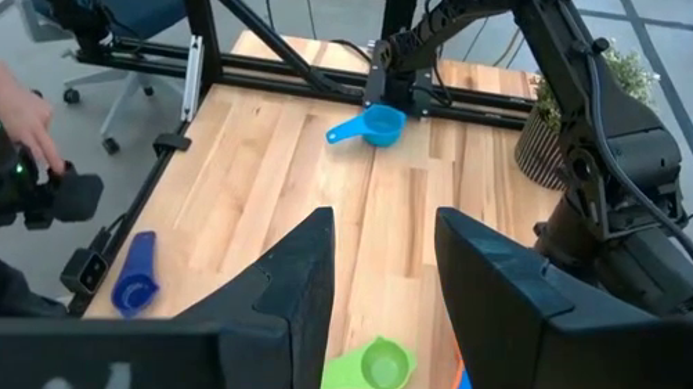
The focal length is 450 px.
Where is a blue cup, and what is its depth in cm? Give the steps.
Position in the image: (381, 122)
Edge pixels: (339, 125), (403, 125)
Size in the image = 403 - 339 = 64 px
Real size ≈ 11.6 cm
Distance = focal length * real size / size in the image = 450 * 11.6 / 64 = 81.6 cm
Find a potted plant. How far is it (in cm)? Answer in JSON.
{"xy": [537, 151], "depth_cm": 73.3}
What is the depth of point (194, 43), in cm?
80.1
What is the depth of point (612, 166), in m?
0.334
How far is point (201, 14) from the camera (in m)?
0.760
